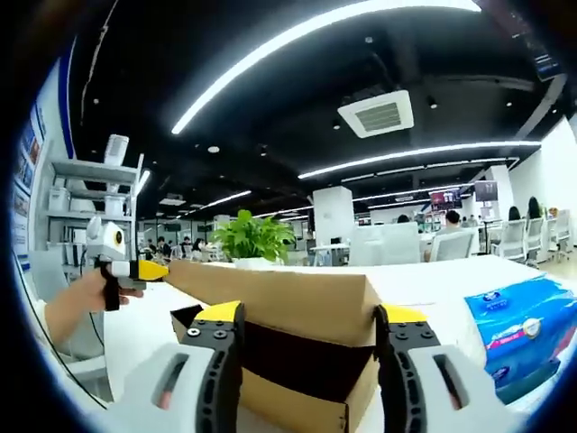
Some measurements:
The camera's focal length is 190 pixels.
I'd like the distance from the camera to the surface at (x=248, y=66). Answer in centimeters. 130.6
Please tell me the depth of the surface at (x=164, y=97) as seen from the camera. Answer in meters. 1.539
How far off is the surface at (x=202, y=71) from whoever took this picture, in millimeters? 1375
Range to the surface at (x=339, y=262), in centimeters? 397.3
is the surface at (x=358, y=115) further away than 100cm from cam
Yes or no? Yes.
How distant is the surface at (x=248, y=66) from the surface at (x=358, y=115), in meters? 1.558
